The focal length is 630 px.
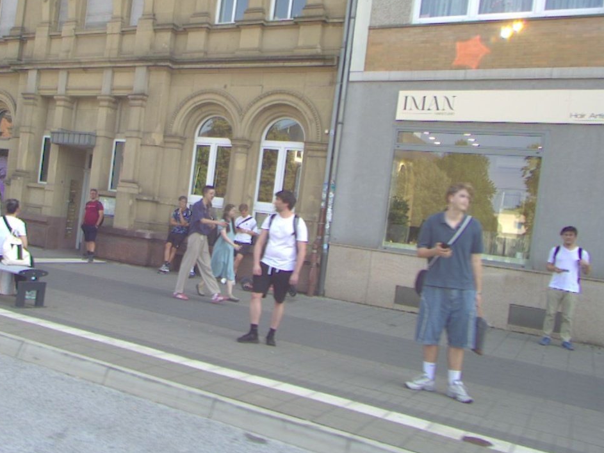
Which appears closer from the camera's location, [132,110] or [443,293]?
[443,293]

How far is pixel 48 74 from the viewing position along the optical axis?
1623 centimetres

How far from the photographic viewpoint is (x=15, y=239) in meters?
7.44

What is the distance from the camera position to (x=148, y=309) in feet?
29.1

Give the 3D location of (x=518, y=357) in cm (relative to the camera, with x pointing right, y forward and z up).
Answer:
(286, 931, -172)

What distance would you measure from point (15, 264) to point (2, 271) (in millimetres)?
242

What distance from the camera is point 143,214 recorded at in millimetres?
14834

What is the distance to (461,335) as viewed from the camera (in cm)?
605

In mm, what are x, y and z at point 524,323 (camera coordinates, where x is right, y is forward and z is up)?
(3805, 12049, -1635)

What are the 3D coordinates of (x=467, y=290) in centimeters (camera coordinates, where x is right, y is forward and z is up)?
(144, 606, -56)

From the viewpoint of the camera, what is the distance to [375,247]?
43.1 feet

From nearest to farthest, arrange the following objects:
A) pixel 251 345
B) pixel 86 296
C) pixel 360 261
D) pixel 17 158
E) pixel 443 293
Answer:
1. pixel 443 293
2. pixel 251 345
3. pixel 86 296
4. pixel 360 261
5. pixel 17 158

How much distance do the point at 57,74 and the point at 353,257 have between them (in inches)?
365

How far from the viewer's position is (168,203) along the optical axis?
14.9 m

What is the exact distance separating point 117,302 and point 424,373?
15.5 ft

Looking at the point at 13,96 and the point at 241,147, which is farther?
the point at 13,96

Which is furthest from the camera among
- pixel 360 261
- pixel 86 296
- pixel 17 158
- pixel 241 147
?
pixel 17 158

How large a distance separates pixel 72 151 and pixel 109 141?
155 centimetres

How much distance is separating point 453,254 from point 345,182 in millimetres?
7446

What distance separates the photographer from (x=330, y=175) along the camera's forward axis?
13485mm

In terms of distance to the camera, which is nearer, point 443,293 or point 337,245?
point 443,293

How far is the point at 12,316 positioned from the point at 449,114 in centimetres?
908

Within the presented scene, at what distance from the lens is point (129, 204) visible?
14.7 m
